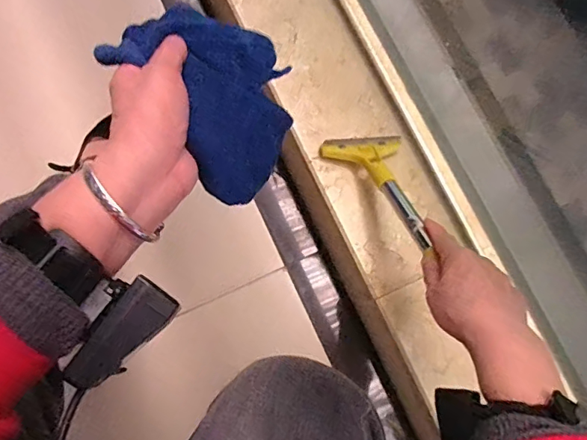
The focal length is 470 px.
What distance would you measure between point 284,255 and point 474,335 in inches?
14.09

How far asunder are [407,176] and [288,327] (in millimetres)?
272

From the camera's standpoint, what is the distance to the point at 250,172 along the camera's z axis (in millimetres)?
361

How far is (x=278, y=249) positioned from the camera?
0.686m

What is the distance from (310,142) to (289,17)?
0.174 m

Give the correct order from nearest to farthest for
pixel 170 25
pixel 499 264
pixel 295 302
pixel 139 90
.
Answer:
pixel 139 90 < pixel 170 25 < pixel 499 264 < pixel 295 302

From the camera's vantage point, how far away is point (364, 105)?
61.5cm

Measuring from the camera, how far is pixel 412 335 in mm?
563

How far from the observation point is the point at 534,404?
31.6 cm

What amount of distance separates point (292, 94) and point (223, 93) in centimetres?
27.3

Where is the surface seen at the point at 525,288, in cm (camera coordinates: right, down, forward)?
(26.7, 8.0, 56.6)

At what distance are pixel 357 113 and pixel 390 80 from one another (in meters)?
0.059

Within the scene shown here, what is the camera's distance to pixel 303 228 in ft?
2.261

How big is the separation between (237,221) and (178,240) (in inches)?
3.43

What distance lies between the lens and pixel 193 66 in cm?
33.0

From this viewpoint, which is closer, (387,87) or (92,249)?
(92,249)

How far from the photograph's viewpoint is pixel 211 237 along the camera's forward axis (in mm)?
662

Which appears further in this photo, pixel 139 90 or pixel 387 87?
pixel 387 87

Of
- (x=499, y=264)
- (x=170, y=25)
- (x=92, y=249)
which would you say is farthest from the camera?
(x=499, y=264)

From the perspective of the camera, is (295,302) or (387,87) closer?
(387,87)

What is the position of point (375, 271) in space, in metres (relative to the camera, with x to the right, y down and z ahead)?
(0.097, 0.063, 0.577)

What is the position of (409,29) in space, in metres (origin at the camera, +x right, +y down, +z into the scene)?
(0.146, -0.244, 0.619)

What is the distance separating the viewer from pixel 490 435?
31.6 centimetres
